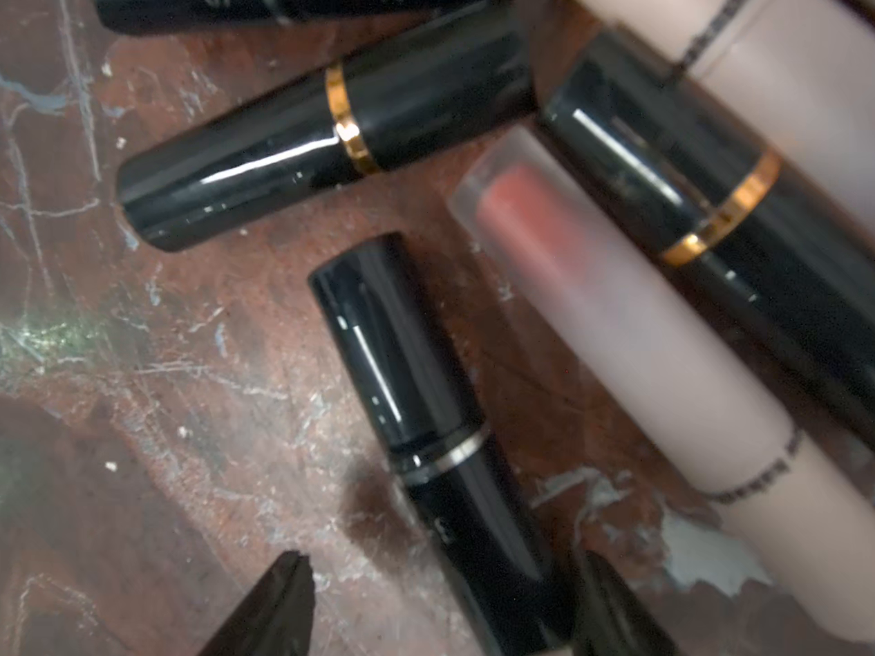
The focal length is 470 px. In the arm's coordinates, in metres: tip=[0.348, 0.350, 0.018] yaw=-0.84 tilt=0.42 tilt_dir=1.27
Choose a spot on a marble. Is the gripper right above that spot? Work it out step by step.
Marble: at (76, 417)
Spot straight below the gripper: (439, 570)
Gap right in the image ≈ -0.100 m
Gap up in the image ≈ 0.019 m
Image right, in the arm's axes = (cos(yaw), sin(yaw)) = (cos(-0.84), sin(-0.84)) = (0.667, -0.745)
Image up, in the arm's axes = (-sin(yaw), cos(yaw)) = (0.745, 0.667)
Move = gap right × image right + gap up × image up = -0.100 × (0.667, -0.745) + 0.019 × (0.745, 0.667) = (-0.053, 0.087) m
New position = tip + move = (0.348, 0.350) + (-0.053, 0.087) = (0.295, 0.437) m
Length of the move = √((-0.053)² + 0.087²) = 0.102 m
Lined up (within 0.02 m)? 0.102 ≥ 0.02, so no
